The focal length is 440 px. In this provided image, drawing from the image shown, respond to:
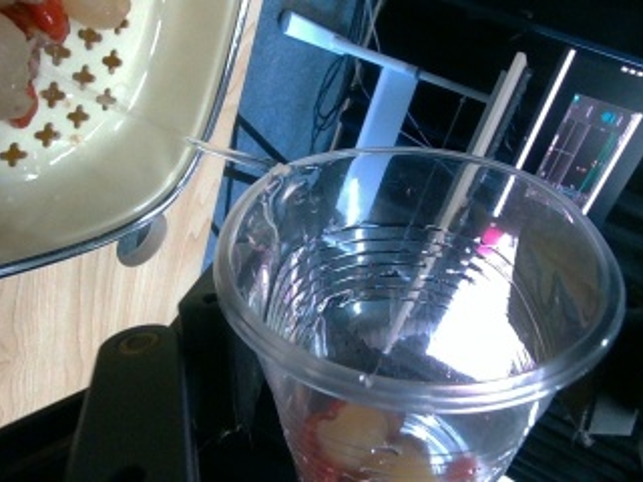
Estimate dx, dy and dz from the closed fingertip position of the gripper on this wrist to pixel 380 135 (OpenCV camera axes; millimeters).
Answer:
(229, -440, 1670)

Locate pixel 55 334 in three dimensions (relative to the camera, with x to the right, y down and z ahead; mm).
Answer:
(-188, 66, 322)

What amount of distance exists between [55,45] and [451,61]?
172.0 cm

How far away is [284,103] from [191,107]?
4.959ft

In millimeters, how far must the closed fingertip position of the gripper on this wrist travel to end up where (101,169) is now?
104

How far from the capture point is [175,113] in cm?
15.8

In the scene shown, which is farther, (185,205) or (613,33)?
(613,33)

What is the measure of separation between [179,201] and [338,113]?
5.777 ft

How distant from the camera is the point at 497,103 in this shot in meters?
1.186

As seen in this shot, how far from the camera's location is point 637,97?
3.924 feet

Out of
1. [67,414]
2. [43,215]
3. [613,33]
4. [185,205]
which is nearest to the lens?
[67,414]

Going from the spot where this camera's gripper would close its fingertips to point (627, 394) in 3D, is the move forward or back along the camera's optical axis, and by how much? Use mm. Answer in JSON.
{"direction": "back", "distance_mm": 39}

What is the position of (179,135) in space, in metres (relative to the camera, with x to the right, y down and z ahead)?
(-0.050, -0.037, 0.159)

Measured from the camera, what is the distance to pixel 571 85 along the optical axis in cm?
125.2

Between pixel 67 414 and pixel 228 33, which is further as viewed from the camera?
pixel 228 33

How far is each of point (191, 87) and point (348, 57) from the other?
72.25 inches

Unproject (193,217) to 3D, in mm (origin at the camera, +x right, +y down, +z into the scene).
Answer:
(-114, -21, 403)

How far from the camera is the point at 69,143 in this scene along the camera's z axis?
0.483ft

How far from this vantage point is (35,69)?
0.125 meters

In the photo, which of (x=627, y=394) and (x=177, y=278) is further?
(x=177, y=278)

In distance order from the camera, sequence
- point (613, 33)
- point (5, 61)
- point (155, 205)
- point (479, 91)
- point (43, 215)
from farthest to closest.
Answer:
point (479, 91) > point (613, 33) > point (155, 205) > point (43, 215) > point (5, 61)

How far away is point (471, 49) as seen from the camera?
1.583 m

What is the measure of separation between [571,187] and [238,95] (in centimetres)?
133.9

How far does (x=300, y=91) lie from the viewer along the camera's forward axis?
164.8cm

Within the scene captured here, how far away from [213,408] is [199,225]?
35.1 cm

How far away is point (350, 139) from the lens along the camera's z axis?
210.4 cm

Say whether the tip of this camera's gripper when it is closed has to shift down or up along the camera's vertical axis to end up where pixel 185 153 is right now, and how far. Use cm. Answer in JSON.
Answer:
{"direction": "up", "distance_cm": 3.8}
